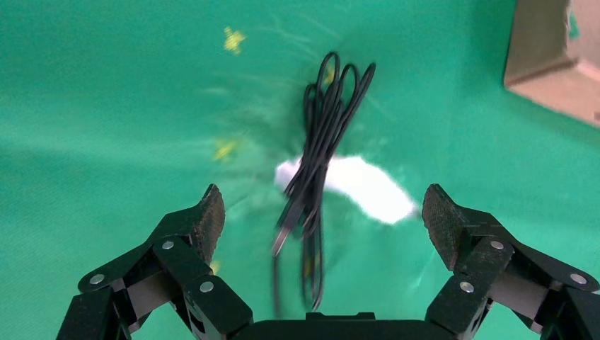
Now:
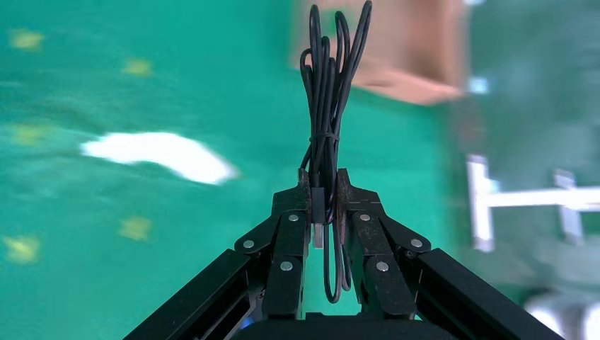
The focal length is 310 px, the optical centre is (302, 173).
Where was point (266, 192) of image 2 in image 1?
hidden
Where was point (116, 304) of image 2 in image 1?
out of view
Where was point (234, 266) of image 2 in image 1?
on the gripper
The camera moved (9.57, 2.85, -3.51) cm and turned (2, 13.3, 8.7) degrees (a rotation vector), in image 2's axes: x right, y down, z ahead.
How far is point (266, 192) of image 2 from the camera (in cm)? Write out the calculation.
Same point in image 1: hidden, so can't triangulate
Depth ≈ 28.0 cm
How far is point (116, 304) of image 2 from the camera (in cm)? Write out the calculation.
Same point in image 1: out of view, so can't triangulate
Depth ≈ 21.5 cm
